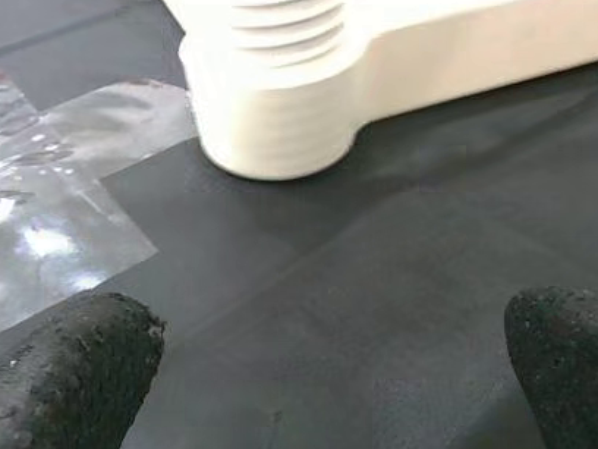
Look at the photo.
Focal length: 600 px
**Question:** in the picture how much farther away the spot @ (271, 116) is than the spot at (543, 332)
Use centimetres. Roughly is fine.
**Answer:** 10 cm.

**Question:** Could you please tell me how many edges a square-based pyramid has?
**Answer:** Eight edges.

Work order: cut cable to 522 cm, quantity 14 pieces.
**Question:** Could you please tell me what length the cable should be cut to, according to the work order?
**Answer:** The cable should be cut to 522 cm.

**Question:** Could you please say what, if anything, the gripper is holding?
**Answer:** Nothing; it is empty.

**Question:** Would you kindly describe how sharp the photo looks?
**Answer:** The photo looks somewhat soft and blurry overall.

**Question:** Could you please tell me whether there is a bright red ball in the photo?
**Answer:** No, there isn't.

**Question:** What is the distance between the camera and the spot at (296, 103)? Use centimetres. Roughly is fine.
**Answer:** 19 cm.

